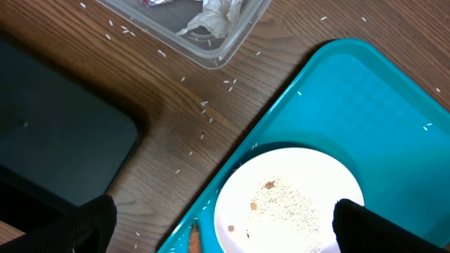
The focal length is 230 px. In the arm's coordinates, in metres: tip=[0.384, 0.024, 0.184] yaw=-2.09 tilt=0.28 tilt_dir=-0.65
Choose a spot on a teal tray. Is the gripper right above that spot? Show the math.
Teal tray: pixel (352, 112)
Going straight down, the gripper lands at: (219, 126)
Error right in the image ≈ 0.162 m
Error up in the image ≈ 0.020 m
Image right, in the arm's axes = (cos(yaw), sin(yaw)) = (cos(-2.09), sin(-2.09)) = (-0.496, -0.868)
Image up, in the arm's axes = (-sin(yaw), cos(yaw)) = (0.868, -0.496)
Move = error right × image right + error up × image up = 0.162 × (-0.496, -0.868) + 0.020 × (0.868, -0.496) = (-0.063, -0.151) m
Goal = tip + move = (0.384, 0.024) + (-0.063, -0.151) = (0.321, -0.127) m
Distance to move = √((-0.063)² + (-0.151)²) = 0.164 m
Lined up (within 0.02 m)? 0.164 ≥ 0.02, so no
